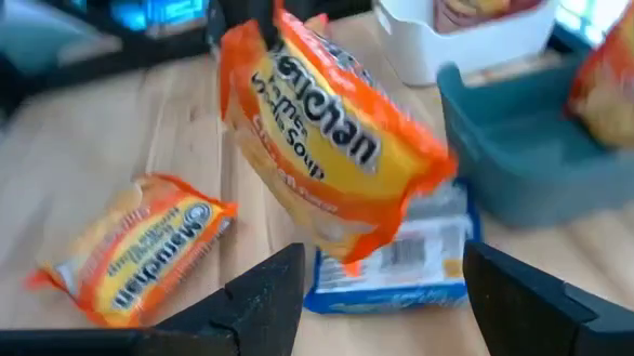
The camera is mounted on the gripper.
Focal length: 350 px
Q1. Which way should the orange plastic packet at (137,249) slide to get farther from the centre of the photo, left or right?
A1. Left.

Q2. If a crop box centered on the orange plastic packet at (137,249) were slid until it was centered on the blue plastic packet at (409,277), would it slide right or left?
A2. Right.

